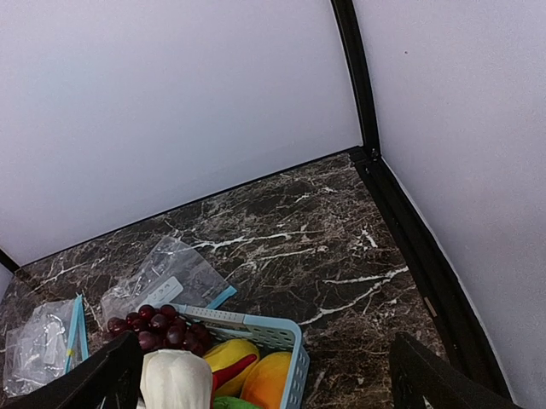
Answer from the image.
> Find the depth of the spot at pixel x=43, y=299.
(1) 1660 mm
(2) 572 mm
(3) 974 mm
2
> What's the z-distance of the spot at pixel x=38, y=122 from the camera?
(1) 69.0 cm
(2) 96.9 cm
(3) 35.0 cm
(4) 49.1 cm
4
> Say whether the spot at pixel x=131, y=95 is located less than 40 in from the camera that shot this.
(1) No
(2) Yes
2
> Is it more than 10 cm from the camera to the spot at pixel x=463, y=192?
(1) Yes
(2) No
1
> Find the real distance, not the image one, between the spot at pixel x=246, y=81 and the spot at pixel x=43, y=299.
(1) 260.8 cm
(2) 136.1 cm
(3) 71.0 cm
3
